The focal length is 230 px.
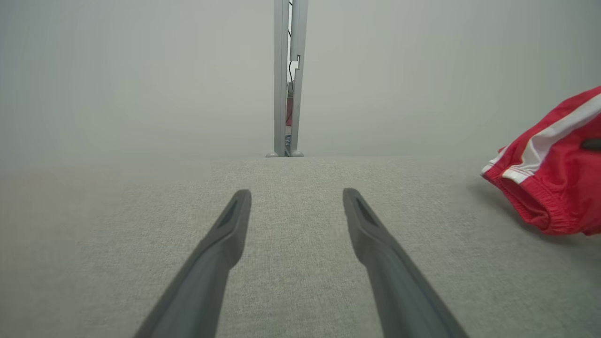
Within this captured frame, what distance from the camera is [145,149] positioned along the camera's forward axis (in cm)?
62.7

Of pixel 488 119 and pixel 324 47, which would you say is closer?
pixel 324 47

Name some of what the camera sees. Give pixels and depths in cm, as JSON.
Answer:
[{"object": "post", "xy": [286, 80], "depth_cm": 58.8}, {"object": "garment", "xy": [558, 187], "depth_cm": 23.5}]

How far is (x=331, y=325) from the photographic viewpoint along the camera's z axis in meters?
0.159

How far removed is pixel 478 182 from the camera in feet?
1.143

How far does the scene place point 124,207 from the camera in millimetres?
251

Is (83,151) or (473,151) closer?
(83,151)

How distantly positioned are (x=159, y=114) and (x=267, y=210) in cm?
50.2

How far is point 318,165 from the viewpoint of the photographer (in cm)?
37.1

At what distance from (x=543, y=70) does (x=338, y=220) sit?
0.853m

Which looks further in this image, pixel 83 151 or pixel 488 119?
pixel 488 119

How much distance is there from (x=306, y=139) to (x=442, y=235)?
50.6 centimetres

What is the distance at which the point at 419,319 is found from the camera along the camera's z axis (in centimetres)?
5.3

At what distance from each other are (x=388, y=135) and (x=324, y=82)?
10.31 inches

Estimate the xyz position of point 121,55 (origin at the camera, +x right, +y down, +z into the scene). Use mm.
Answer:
(-406, -278, 499)

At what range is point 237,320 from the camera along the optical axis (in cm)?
15.7

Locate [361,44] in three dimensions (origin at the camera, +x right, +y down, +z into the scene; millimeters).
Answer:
(150, -333, 567)

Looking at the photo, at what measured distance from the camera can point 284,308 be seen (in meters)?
0.167
